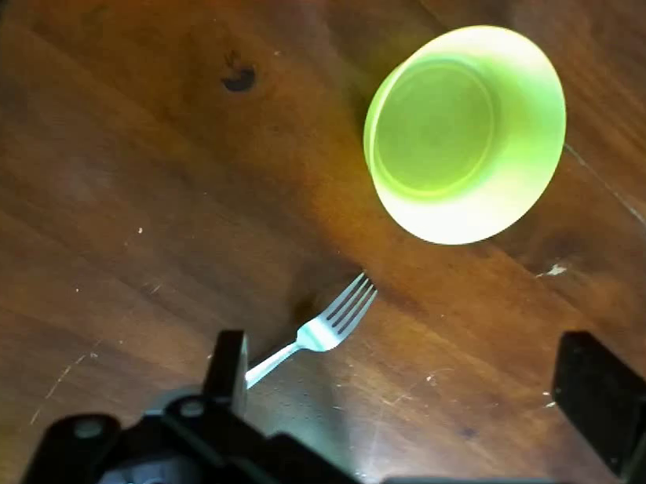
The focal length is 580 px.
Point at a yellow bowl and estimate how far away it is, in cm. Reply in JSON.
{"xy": [467, 110], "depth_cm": 36.6}
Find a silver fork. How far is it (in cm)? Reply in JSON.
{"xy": [331, 326], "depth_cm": 38.3}
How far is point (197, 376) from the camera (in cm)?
39.6
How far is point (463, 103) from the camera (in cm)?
36.4
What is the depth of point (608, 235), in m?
0.428
